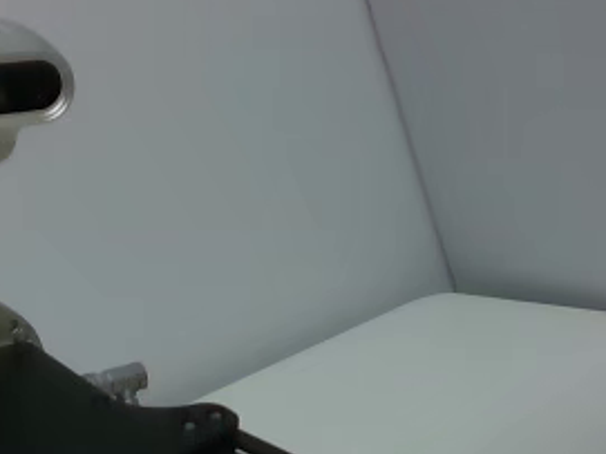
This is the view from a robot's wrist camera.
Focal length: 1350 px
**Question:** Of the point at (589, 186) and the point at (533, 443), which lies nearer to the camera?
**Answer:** the point at (533, 443)

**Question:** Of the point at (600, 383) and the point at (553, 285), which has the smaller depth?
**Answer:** the point at (600, 383)

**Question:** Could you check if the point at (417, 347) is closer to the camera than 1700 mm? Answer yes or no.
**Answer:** yes

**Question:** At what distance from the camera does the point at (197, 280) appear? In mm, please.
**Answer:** 949 mm

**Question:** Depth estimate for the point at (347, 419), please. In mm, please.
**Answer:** 796 mm

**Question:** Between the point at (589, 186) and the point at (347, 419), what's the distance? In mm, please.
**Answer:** 199 mm

